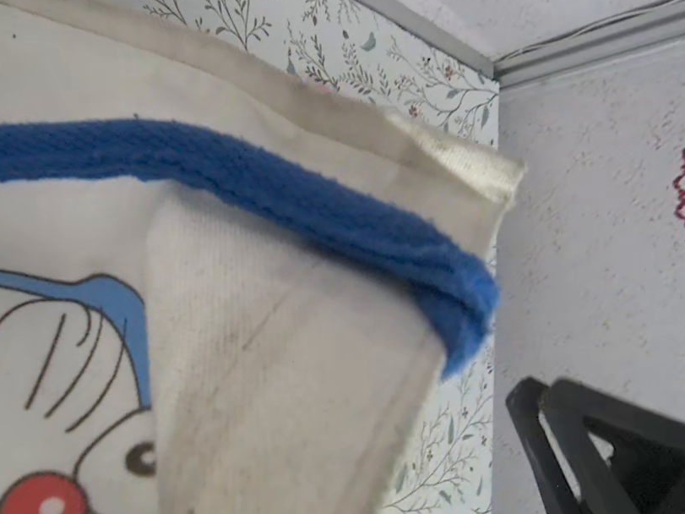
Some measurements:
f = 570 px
The z-distance from the camera to the spot at (653, 427) is 242 mm.
The z-distance from the camera to the spot at (479, 106) is 758 mm.
The z-distance from the camera to the spot at (356, 32) is 565 mm.
The z-distance from the camera to the spot at (651, 214) is 774 mm.
The z-distance from the camera to the spot at (343, 73) is 549 mm.
The z-distance from the camera to the spot at (611, 328) is 785 mm.
Looking through the camera, the spot at (586, 194) is about 819 mm away.
The real-world distance between the spot at (479, 106) and the spot at (343, 73) is approximately 263 mm.
